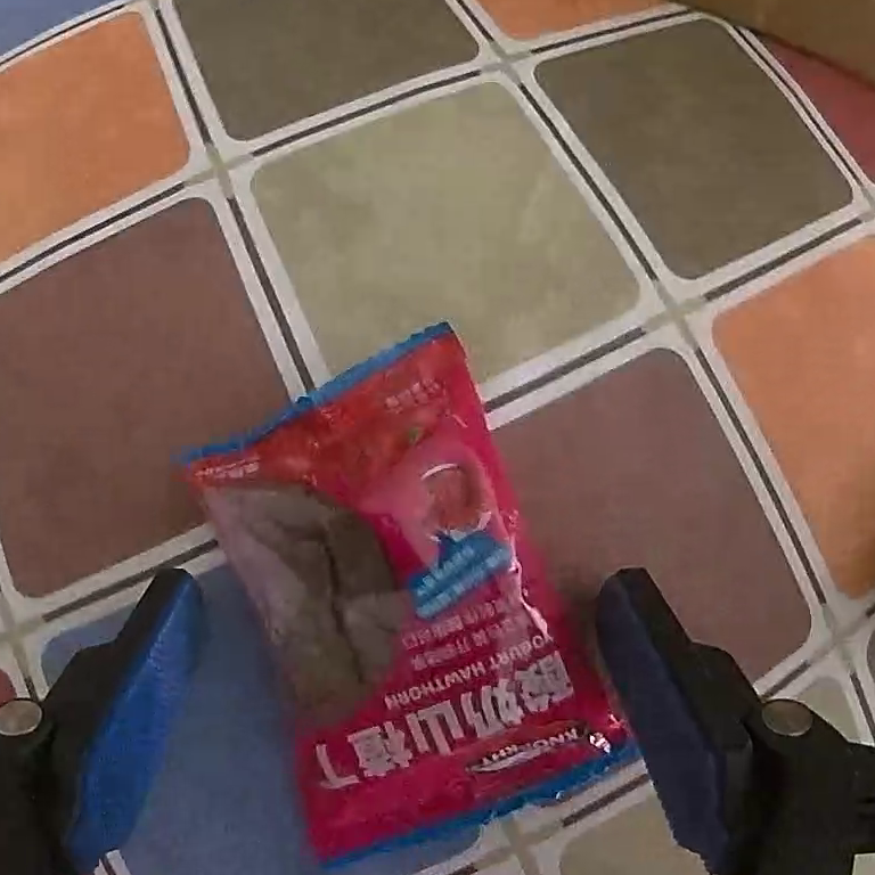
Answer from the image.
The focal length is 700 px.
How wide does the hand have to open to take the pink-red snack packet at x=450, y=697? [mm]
44 mm
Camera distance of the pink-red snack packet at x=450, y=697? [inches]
4.0 in
